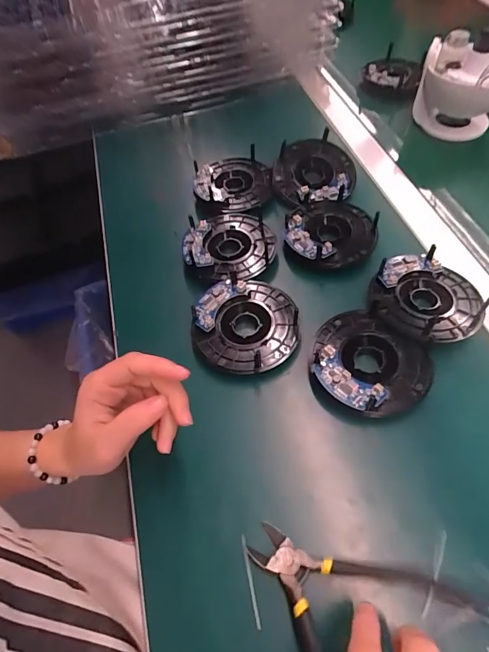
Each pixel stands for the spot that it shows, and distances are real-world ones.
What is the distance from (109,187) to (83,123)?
9.8cm

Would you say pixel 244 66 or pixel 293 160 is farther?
pixel 244 66

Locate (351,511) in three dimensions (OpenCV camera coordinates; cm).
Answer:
(8.0, 13.9, 28.6)

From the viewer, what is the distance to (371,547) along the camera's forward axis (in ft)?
0.884

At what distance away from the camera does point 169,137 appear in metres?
0.590

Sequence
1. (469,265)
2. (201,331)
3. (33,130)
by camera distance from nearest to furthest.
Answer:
(201,331), (33,130), (469,265)

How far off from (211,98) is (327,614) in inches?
25.91

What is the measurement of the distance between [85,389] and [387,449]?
0.229 m

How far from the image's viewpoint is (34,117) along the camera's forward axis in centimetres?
54.8

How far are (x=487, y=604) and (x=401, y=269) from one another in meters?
0.272

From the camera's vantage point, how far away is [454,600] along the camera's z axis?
0.250 m

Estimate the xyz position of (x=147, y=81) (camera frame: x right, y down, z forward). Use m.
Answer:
(-0.141, -0.356, 0.556)

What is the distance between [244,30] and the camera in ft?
1.855

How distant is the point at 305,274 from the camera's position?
1.335 ft

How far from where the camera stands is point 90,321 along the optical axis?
0.966 metres

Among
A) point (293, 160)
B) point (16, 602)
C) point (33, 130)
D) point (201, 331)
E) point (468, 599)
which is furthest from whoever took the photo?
point (33, 130)

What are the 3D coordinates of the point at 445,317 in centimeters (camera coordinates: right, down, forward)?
(18.3, -0.8, 34.8)

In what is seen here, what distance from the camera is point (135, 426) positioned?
0.801 feet

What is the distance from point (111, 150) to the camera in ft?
1.953

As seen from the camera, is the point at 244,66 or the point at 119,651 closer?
the point at 119,651

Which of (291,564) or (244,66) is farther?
(244,66)

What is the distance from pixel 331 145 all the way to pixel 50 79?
1.266ft

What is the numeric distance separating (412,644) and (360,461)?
0.124 m
